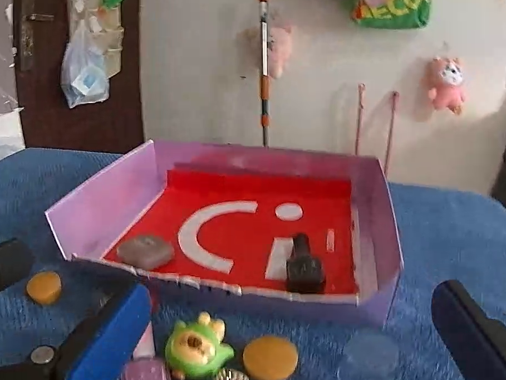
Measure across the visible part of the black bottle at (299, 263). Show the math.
Physical span ≈ 3.2 cm
Opposite edges: (286, 263), (321, 263)
Span in the image = 321 - 286 = 35 px
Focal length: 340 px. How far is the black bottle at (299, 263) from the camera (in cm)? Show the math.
Depth = focal length × physical span / span in the image = 340 × 3.2 / 35 = 31.1 cm
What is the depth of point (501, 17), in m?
1.20
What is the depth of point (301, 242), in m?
0.34
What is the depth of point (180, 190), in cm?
46.0
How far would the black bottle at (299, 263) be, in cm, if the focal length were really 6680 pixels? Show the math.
Depth = focal length × physical span / span in the image = 6680 × 3.2 / 35 = 610.7 cm
